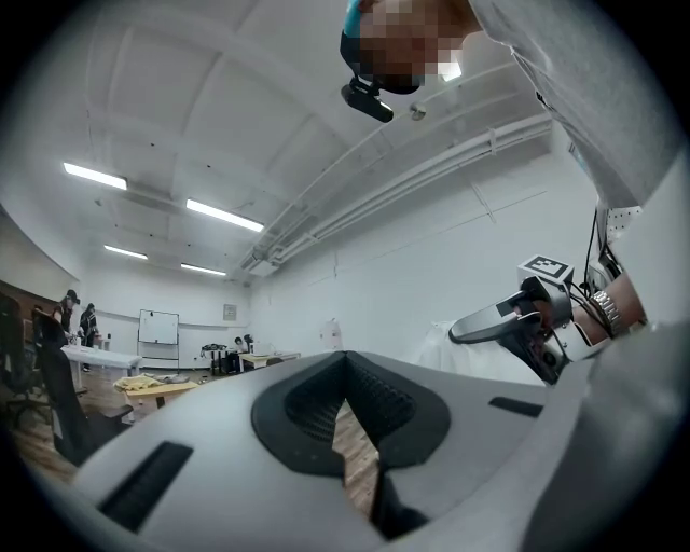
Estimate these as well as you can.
Query: Tell me the distance from the viewpoint to point column 239, row 190.
A) 1.36 m B) 2.55 m
Result: B
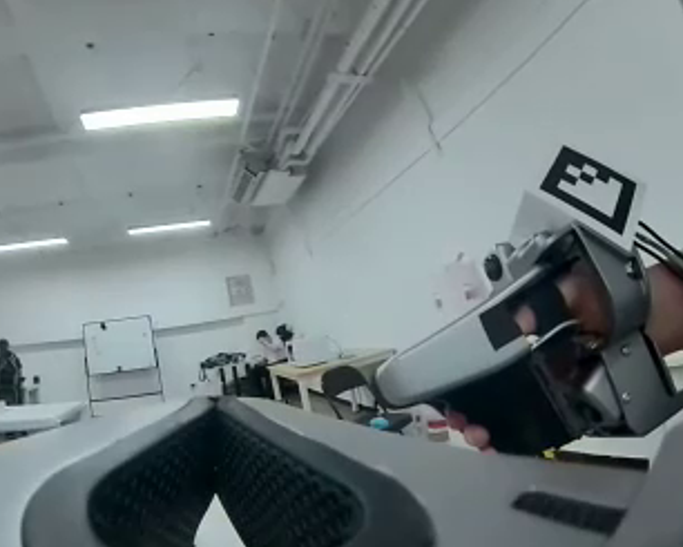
Query: Tell me the distance from the viewpoint to point column 150, row 168.
A) 3.76 m B) 2.33 m C) 0.90 m D) 1.45 m
Result: A
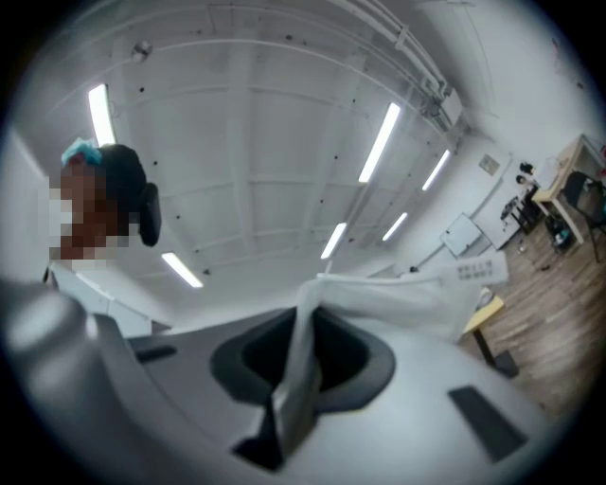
Query: Tell me the distance from the viewpoint to point column 257, row 195.
A) 2.74 m B) 1.49 m C) 0.81 m
Result: A
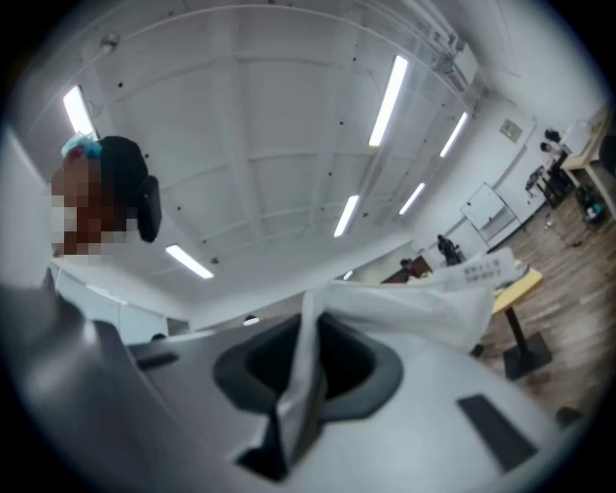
Query: Tell me the distance from the viewpoint to point column 225, row 300.
A) 0.37 m B) 0.79 m C) 3.62 m D) 1.69 m
Result: C
